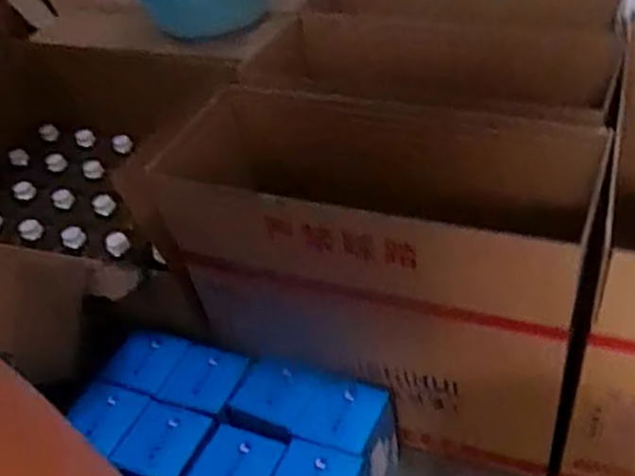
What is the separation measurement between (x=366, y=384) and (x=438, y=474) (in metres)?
0.326

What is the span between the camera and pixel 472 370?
1131 mm

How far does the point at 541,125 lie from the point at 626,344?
1.679 ft

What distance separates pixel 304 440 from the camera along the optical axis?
3.917 feet

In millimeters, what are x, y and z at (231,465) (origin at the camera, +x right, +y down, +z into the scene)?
(-147, 396, 1176)

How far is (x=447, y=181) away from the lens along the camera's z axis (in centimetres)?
153.9

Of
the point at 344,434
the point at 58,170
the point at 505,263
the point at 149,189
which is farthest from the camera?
the point at 58,170

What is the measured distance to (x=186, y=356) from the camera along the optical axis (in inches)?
53.47

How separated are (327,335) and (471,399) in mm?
288

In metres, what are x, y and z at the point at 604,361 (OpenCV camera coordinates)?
(0.444, 0.191, 0.989)

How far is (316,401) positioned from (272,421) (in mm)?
87

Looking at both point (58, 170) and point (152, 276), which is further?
point (58, 170)

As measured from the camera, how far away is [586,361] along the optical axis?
100.5 cm

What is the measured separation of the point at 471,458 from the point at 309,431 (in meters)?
0.407

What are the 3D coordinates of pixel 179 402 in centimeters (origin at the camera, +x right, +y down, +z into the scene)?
(-26.2, 31.6, 130.8)

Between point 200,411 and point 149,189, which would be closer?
point 200,411

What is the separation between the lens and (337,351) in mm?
1242

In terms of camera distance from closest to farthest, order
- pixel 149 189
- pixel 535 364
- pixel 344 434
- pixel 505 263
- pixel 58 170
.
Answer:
1. pixel 505 263
2. pixel 535 364
3. pixel 344 434
4. pixel 149 189
5. pixel 58 170

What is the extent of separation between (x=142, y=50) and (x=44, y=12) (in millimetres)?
784

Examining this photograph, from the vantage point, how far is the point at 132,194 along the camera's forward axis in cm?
150.2

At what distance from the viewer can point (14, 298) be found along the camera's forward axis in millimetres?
1410

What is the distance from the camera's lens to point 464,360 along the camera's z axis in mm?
1124

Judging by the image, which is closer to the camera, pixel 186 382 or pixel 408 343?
pixel 408 343
